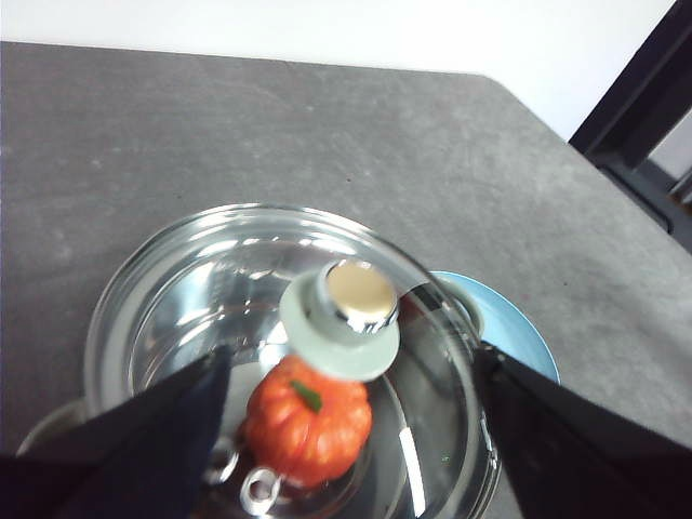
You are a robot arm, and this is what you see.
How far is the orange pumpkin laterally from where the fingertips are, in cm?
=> left: 2.7
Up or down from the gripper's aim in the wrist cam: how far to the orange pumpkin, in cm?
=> down: 12.4
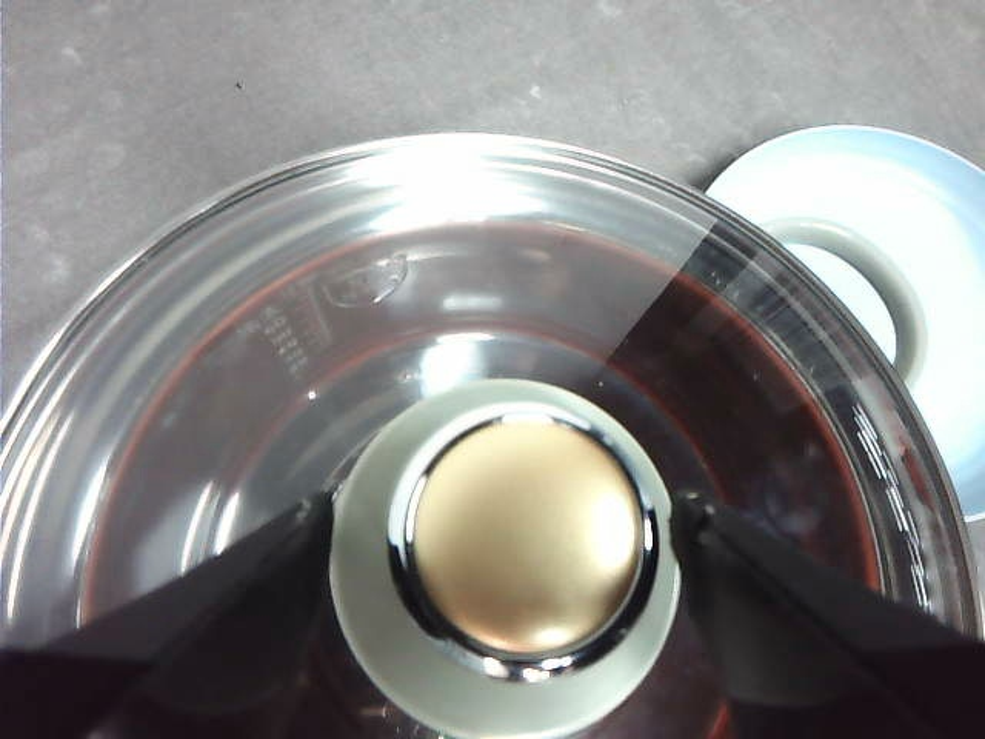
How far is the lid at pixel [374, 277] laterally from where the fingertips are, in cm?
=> left: 3.9
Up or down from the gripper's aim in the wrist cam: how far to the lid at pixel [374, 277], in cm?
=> up: 2.4
